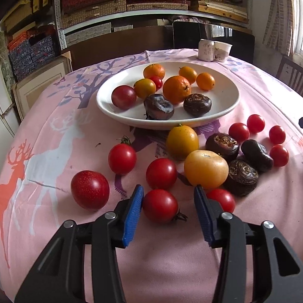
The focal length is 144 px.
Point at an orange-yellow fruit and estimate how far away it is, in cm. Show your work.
Position in the image: (182, 141)
Edges: (168, 151), (195, 131)
Span in the image = √((195 − 168)² + (151 − 131)²) = 34 px
Actual span ≈ 3.6 cm
Depth = focal length × actual span / span in the image = 144 × 3.6 / 34 = 15.2 cm
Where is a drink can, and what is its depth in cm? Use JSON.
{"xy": [205, 50], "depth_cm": 42.8}
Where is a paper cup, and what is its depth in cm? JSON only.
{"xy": [222, 51], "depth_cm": 42.9}
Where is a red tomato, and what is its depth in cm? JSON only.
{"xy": [160, 206], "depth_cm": 10.5}
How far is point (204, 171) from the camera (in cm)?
12.0
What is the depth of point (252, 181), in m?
0.12
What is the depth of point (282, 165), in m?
0.14
